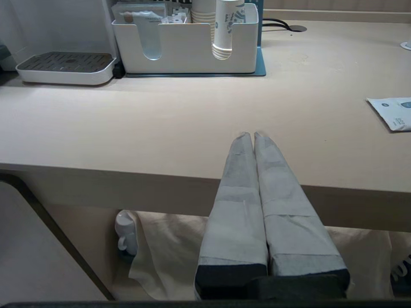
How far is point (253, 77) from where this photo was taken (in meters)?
0.589

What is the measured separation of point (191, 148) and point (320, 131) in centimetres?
21.1

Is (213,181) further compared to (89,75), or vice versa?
(89,75)

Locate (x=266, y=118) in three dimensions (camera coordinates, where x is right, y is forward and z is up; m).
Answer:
(0.104, 0.476, 0.062)

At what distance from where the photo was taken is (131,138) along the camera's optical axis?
0.456 metres

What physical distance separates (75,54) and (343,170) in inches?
23.86

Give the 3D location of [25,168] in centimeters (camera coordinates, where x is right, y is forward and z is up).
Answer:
(-26.6, 43.5, -2.2)

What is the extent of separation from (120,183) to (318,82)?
1.402ft

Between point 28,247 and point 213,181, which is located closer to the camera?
point 213,181

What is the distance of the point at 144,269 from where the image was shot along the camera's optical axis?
2.535ft

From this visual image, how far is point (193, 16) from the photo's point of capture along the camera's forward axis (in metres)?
0.579

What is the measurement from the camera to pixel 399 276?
68.2cm

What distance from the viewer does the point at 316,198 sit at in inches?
14.63

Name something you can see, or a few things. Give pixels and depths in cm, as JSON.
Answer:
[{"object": "table", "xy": [169, 128], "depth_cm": 46.9}]

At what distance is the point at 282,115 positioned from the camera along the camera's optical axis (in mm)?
478

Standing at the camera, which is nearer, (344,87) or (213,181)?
(213,181)

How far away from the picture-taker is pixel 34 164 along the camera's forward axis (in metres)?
0.428

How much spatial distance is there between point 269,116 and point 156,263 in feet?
1.706
